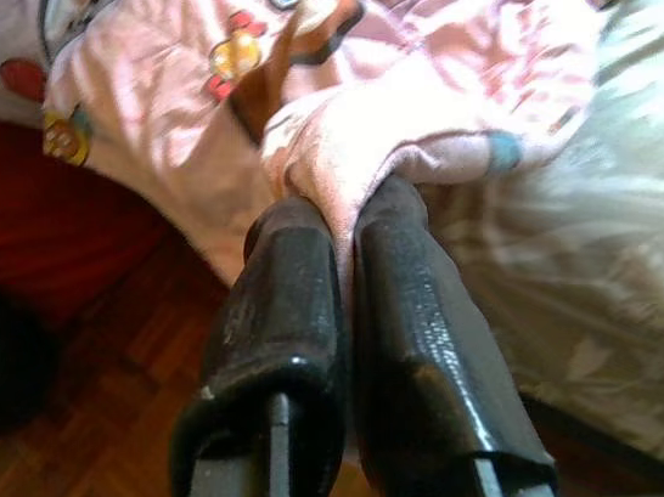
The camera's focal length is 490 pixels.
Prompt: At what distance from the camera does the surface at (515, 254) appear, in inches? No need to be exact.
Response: 16

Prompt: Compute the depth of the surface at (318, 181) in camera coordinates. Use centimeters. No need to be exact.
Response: 8

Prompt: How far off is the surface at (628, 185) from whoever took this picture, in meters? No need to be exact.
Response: 0.38

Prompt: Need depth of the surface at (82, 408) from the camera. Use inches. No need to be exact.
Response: 35

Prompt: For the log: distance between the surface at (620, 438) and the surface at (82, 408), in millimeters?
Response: 874

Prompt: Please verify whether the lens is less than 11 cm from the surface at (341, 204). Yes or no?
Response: yes

